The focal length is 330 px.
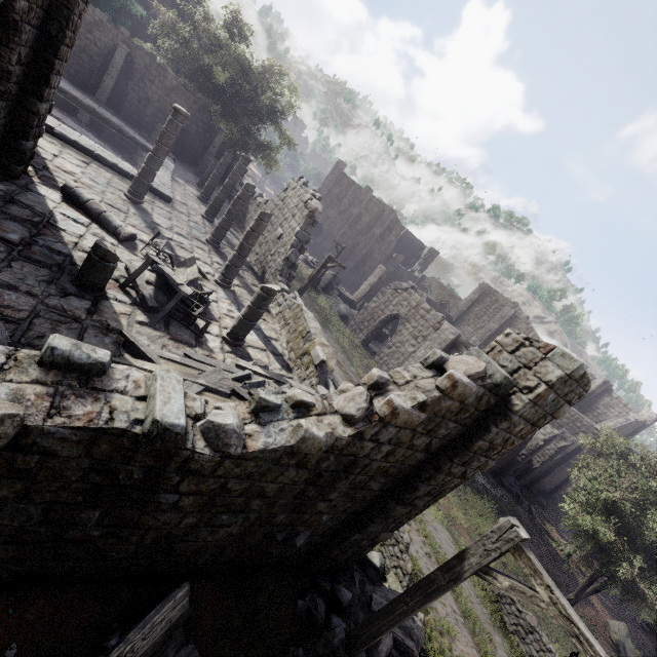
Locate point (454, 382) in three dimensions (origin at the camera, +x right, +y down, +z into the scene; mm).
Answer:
(1916, 821, 5004)

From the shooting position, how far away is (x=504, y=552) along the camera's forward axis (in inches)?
177

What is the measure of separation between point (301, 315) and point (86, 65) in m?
24.6

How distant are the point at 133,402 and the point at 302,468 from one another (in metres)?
2.54

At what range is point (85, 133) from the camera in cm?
1664

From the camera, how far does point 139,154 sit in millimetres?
20281

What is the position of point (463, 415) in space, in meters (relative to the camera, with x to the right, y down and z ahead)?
(2.34, 1.50, 5.70)

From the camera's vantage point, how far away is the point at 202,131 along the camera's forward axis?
85.8 ft

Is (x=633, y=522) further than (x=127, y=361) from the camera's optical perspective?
Yes

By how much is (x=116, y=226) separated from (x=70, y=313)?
464 cm

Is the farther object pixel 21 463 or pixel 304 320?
pixel 304 320

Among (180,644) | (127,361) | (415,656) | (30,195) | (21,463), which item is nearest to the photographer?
(21,463)

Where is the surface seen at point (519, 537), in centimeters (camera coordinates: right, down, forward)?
(255, 278, 438)

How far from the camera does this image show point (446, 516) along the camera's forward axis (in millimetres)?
14195

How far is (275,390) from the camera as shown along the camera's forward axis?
839cm

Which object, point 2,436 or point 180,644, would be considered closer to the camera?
point 2,436

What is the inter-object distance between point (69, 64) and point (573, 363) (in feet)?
105

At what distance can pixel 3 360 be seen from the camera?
3045 millimetres

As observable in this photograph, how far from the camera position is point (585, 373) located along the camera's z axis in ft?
18.4

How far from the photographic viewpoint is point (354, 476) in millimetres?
5699

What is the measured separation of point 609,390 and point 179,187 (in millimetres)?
47444

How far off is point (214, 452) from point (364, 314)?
78.7ft

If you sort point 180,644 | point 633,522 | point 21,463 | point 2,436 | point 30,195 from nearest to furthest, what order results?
point 2,436
point 21,463
point 180,644
point 30,195
point 633,522
